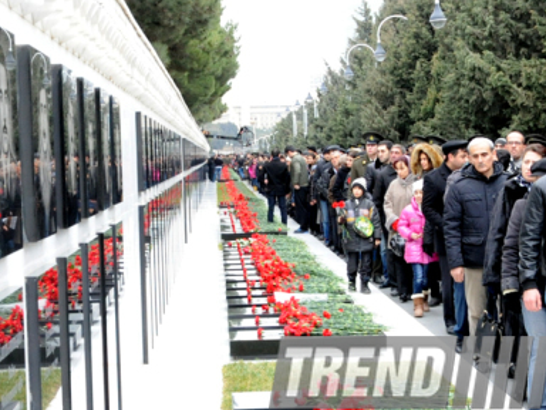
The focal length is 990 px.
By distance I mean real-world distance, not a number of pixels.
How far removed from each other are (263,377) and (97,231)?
2.75 m

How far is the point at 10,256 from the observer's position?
11.1 ft

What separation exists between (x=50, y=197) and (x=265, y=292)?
823 centimetres

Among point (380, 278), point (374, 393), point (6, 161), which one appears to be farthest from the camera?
point (380, 278)

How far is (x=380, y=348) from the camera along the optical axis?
29.2 ft

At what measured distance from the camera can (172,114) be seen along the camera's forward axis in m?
16.4

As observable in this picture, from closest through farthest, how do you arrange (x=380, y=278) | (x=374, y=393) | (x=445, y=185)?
(x=374, y=393), (x=445, y=185), (x=380, y=278)

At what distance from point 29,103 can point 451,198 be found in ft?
21.3

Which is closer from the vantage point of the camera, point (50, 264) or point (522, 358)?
point (50, 264)

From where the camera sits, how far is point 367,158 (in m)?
17.2

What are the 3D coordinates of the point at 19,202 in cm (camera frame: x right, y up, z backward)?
(-88, 1, -338)

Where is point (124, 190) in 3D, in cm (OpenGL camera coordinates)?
(-134, 13, -881)

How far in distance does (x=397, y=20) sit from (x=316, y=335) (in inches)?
1359

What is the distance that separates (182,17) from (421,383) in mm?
16495

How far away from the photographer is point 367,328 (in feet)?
29.9

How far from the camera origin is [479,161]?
9274mm

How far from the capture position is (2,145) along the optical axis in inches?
122

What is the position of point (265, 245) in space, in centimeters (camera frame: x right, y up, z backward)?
(-13, -66, -1610)

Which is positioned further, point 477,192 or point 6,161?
point 477,192

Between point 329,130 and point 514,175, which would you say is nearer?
point 514,175

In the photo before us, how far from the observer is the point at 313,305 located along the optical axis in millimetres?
10667

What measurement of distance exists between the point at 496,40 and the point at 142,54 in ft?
69.1

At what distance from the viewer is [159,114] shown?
14.2 metres
